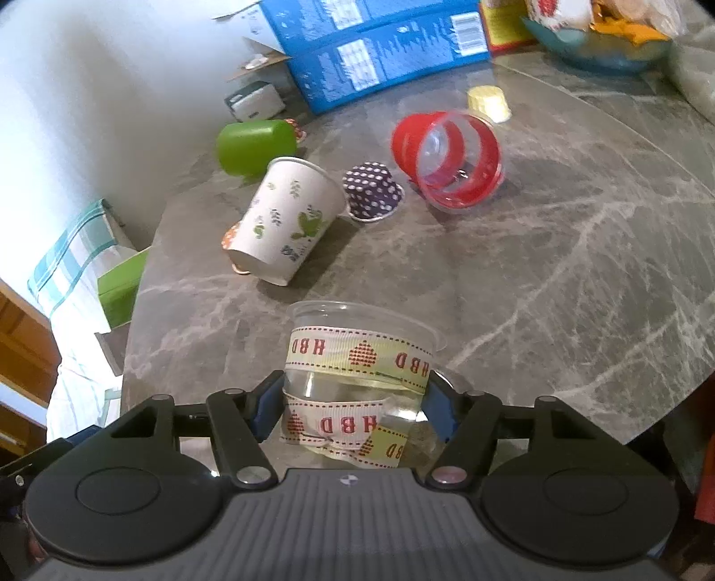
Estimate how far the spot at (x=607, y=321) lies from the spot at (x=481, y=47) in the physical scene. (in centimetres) 49.3
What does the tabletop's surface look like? It is a grey, marble-patterned surface with pale veins.
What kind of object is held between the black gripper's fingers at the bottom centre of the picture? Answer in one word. Cup
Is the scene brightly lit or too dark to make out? The scene is well lit and easy to make out.
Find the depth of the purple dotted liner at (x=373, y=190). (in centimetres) 25.1
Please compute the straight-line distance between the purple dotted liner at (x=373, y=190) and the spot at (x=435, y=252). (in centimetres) 7.1
